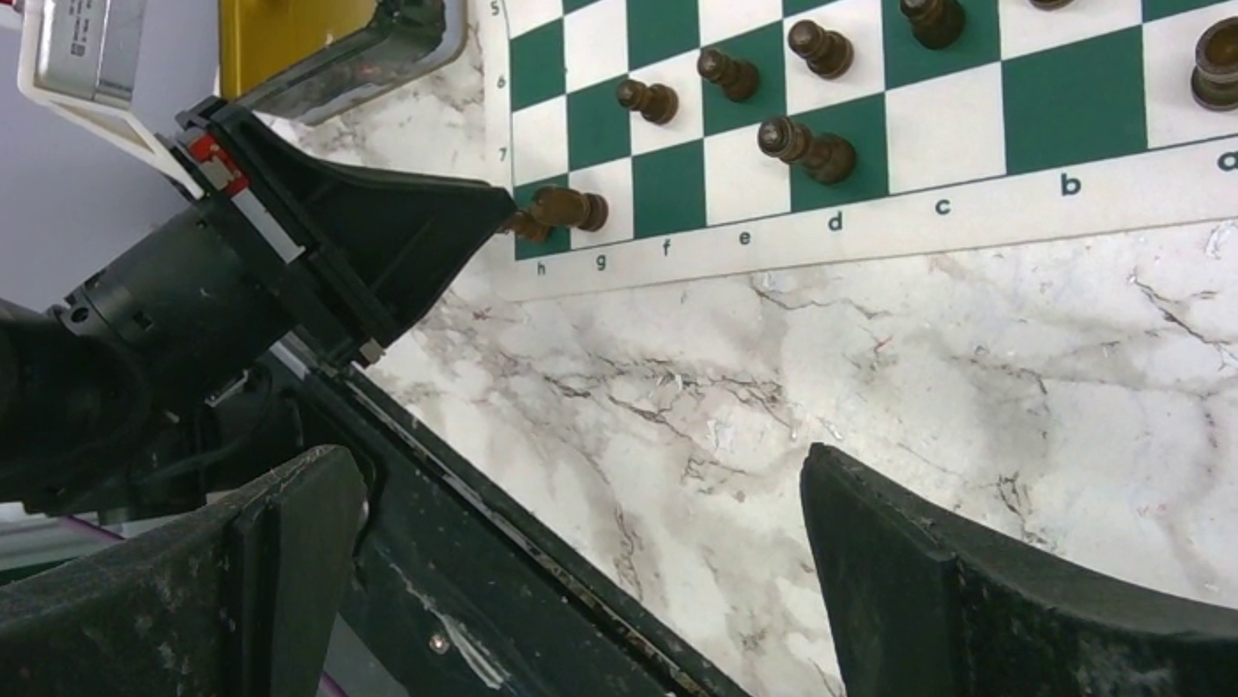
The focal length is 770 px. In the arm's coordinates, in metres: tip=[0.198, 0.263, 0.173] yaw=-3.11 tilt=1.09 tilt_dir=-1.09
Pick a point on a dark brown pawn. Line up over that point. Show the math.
Dark brown pawn: pixel (821, 153)
Spot straight below the gripper: (880, 432)
Gap right in the picture ≈ -0.008 m
Gap up in the picture ≈ 0.096 m
Picture right, in the arm's axes = (cos(yaw), sin(yaw)) = (cos(-3.11), sin(-3.11)) = (-1.000, -0.032)
Picture up, in the arm's axes = (-sin(yaw), cos(yaw)) = (0.032, -1.000)
Move = gap right × picture right + gap up × picture up = -0.008 × (-1.000, -0.032) + 0.096 × (0.032, -1.000) = (0.011, -0.096) m
New position = tip + move = (0.198, 0.263) + (0.011, -0.096) = (0.209, 0.167) m
Length of the move = √(0.011² + (-0.096)²) = 0.097 m
Lined up before the move (within 0.02 m)? 0.097 ≥ 0.02, so no
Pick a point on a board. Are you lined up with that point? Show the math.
Board: pixel (1033, 135)
Spot straight below the gripper: (880, 432)
Gap right in the picture ≈ 0.054 m
Gap up in the picture ≈ 0.093 m
Picture right, in the arm's axes = (cos(yaw), sin(yaw)) = (cos(-3.11), sin(-3.11)) = (-1.000, -0.032)
Picture up, in the arm's axes = (-sin(yaw), cos(yaw)) = (0.032, -1.000)
Move = gap right × picture right + gap up × picture up = 0.054 × (-1.000, -0.032) + 0.093 × (0.032, -1.000) = (-0.051, -0.095) m
New position = tip + move = (0.198, 0.263) + (-0.051, -0.095) = (0.147, 0.168) m
Length of the move = √((-0.051)² + (-0.095)²) = 0.108 m
Lined up (within 0.02 m)? 0.108 ≥ 0.02, so no
